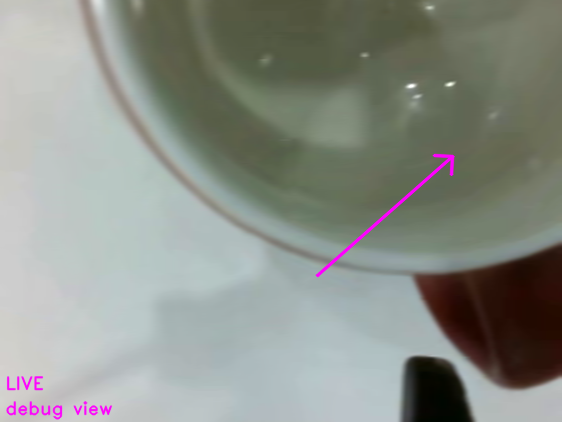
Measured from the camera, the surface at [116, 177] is 17.6 cm away.
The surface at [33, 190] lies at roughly 17.4 cm from the camera.
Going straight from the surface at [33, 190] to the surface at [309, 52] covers 7.2 cm.
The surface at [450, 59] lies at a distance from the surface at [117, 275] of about 9.5 cm.
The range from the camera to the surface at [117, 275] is 18.2 cm.
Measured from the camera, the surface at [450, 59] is 17.9 cm away.
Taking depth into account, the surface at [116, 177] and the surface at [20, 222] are 2.5 cm apart.
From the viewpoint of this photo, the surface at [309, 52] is 17.5 cm away.
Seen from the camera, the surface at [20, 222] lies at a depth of 17.6 cm.
